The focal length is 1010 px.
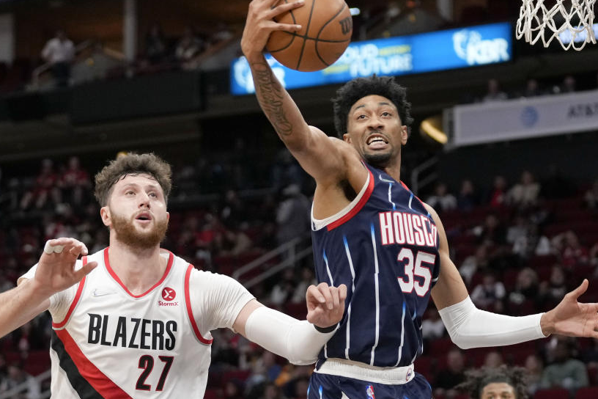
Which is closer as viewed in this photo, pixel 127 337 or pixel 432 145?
pixel 127 337

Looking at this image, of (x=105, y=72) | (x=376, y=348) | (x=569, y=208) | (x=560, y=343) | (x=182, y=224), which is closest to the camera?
(x=376, y=348)

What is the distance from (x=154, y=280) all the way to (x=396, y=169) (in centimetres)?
127

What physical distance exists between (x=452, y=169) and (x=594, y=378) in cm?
731

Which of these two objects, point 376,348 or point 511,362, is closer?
point 376,348

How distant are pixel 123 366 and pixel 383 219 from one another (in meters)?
1.37

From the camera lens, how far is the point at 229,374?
13.1 m

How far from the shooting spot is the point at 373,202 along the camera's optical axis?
441cm

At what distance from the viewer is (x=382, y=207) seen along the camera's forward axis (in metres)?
4.42

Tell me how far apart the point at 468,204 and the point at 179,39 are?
990cm

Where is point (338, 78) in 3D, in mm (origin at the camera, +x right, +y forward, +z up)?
(729, 18779, 2241)

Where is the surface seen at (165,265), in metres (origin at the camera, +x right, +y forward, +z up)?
(-0.66, 4.95, -0.33)

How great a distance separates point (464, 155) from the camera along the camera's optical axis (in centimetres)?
1777

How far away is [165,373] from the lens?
4680 millimetres

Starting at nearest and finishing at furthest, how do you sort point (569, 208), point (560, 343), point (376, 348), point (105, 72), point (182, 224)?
point (376, 348)
point (560, 343)
point (569, 208)
point (182, 224)
point (105, 72)

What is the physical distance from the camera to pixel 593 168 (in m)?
16.8

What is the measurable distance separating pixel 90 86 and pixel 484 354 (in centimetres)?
1237

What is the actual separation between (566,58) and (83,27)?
44.5 ft

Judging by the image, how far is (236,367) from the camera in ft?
44.5

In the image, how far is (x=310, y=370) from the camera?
39.0ft

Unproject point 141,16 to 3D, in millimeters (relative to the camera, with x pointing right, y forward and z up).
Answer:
(-3850, 24581, 4457)

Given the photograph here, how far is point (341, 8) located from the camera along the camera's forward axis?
14.6ft

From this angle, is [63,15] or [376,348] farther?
[63,15]
